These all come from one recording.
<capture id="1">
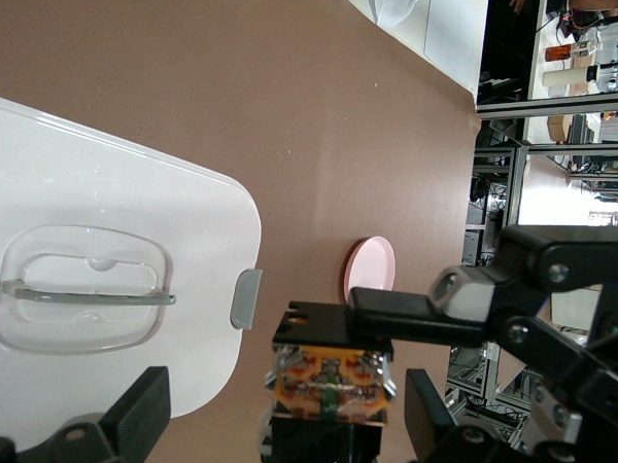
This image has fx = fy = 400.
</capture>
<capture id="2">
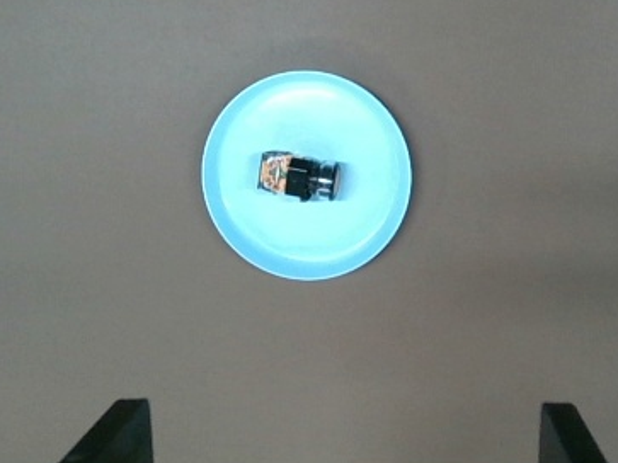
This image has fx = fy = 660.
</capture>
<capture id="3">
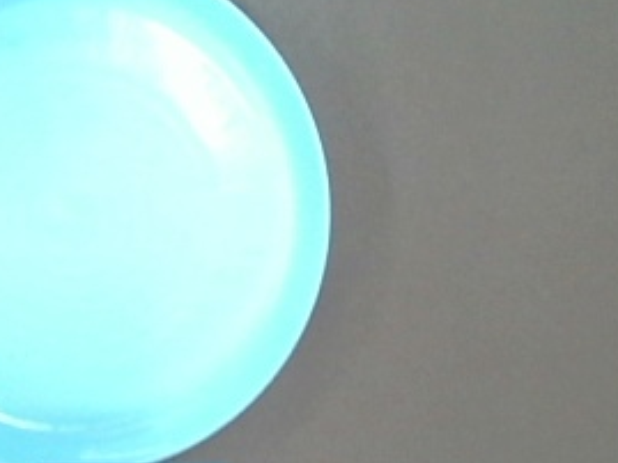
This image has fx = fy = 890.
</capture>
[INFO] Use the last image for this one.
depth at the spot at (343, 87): 14in.
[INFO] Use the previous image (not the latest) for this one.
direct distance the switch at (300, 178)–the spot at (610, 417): 14in.
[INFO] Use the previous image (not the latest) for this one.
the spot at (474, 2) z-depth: 22in.
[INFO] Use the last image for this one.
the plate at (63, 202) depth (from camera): 13in.
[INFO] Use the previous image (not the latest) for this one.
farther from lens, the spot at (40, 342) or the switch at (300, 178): The spot at (40, 342).
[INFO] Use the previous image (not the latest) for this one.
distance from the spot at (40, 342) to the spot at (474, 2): 21in.
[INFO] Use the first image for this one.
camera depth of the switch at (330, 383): 7in.
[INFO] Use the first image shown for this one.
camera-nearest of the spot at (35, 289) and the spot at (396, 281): The spot at (35, 289).
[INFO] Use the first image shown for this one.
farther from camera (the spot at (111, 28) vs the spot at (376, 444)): The spot at (111, 28).
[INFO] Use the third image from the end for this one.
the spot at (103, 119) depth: 17in.
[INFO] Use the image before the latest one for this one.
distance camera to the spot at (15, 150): 25in.
